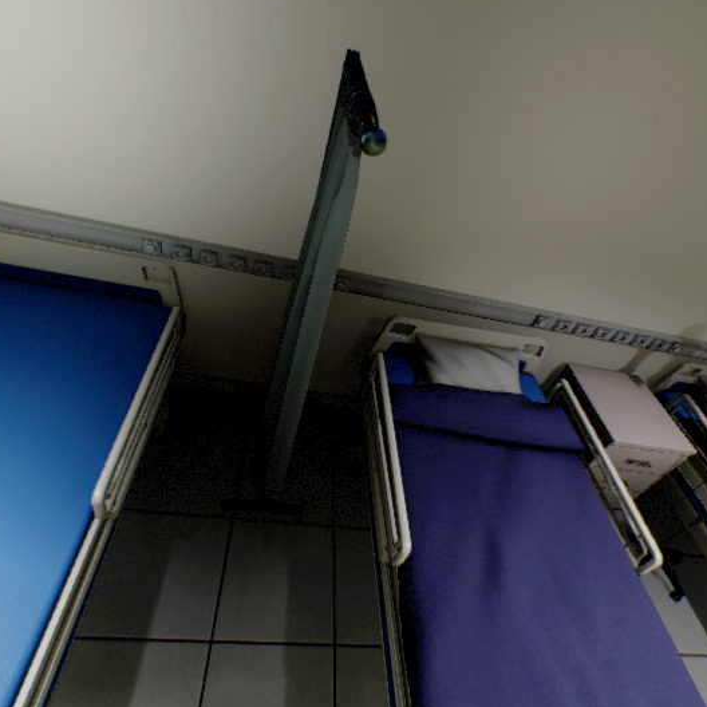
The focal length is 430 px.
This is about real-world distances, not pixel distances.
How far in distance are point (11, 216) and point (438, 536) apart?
7.23 feet

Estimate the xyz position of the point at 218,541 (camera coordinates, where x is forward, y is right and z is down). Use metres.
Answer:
(2.04, -0.62, 0.86)

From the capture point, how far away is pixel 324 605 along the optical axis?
197 cm

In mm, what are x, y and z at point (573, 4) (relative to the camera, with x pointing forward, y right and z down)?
(1424, 769, -1220)

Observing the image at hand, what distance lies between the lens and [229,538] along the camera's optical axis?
6.76 feet

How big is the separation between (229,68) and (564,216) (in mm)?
1568

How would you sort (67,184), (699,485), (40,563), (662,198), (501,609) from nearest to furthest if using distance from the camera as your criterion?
1. (40,563)
2. (501,609)
3. (67,184)
4. (662,198)
5. (699,485)

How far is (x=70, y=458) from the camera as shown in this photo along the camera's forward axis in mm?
1543

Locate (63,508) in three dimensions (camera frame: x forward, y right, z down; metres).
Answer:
(1.43, -0.95, 0.50)

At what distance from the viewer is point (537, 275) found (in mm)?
2197

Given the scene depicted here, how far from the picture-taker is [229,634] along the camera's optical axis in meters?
1.80

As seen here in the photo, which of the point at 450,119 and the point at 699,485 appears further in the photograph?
the point at 699,485

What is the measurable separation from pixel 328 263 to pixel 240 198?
934 mm

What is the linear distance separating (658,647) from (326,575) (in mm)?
1287

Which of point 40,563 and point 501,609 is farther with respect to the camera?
point 501,609

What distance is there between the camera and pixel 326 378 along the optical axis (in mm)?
2650

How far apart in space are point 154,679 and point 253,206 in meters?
1.89

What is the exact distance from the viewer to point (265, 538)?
2.10m

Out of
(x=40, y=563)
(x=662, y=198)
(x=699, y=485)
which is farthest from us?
(x=699, y=485)

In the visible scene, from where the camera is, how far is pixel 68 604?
1326 mm

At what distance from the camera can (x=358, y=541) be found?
7.26 feet

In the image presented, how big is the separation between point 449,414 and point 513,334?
2.24 ft

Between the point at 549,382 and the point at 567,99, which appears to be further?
the point at 549,382
